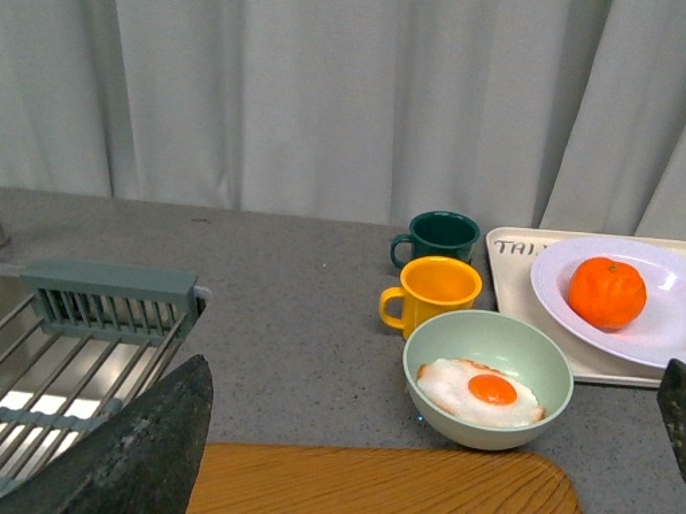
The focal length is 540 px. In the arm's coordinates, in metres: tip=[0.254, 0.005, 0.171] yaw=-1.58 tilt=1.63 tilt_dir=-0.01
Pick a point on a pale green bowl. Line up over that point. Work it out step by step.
Pale green bowl: pixel (497, 340)
Going straight down, the gripper lands: below the image
Gap right in the image ≈ 0.098 m
Gap up in the image ≈ 0.321 m
Image right, in the arm's axes = (cos(yaw), sin(yaw)) = (cos(-1.58), sin(-1.58)) = (-0.009, -1.000)
Image up, in the arm's axes = (-sin(yaw), cos(yaw)) = (1.000, -0.009)
Move = gap right · image right + gap up · image up = 0.098 · (-0.009, -1.000) + 0.321 · (1.000, -0.009) = (0.320, -0.101) m
Goal = tip + move = (0.254, 0.005) + (0.320, -0.101) = (0.574, -0.096) m
Distance to move = √(0.320² + (-0.101)²) = 0.336 m
Lined up before moving (within 0.02 m)? 0.336 ≥ 0.02, so no
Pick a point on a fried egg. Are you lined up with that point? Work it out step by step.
Fried egg: pixel (473, 391)
Going straight down, the gripper lands: below the image
Gap right in the image ≈ 0.071 m
Gap up in the image ≈ 0.268 m
Image right, in the arm's axes = (cos(yaw), sin(yaw)) = (cos(-1.58), sin(-1.58)) = (-0.009, -1.000)
Image up, in the arm's axes = (-sin(yaw), cos(yaw)) = (1.000, -0.009)
Move = gap right · image right + gap up · image up = 0.071 · (-0.009, -1.000) + 0.268 · (1.000, -0.009) = (0.267, -0.073) m
Goal = tip + move = (0.254, 0.005) + (0.267, -0.073) = (0.521, -0.068) m
Distance to move = √(0.267² + (-0.073)²) = 0.277 m
Lined up (within 0.02 m)? 0.277 ≥ 0.02, so no
